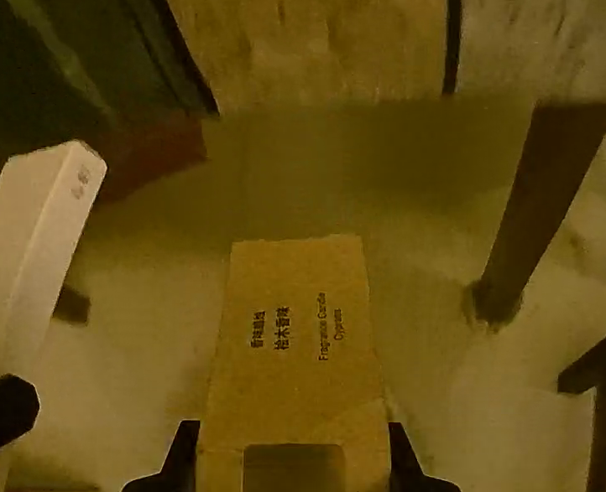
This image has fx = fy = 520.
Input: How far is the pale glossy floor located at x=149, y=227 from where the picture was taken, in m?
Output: Looking through the camera, the pale glossy floor located at x=149, y=227 is about 0.850 meters away.
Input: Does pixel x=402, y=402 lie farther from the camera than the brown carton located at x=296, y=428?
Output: yes
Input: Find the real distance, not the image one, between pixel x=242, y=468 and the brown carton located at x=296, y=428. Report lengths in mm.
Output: The real-world distance between pixel x=242, y=468 and the brown carton located at x=296, y=428 is approximately 14 millimeters.
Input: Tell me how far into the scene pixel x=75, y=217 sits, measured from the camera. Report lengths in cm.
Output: Along the camera's viewing axis, pixel x=75, y=217 is 16.4 centimeters out.
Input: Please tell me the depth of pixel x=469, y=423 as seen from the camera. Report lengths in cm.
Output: The distance between the lens and pixel x=469, y=423 is 63.6 centimeters.
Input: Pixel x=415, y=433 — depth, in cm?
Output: The z-distance from the camera to pixel x=415, y=433 is 64.3 centimeters.
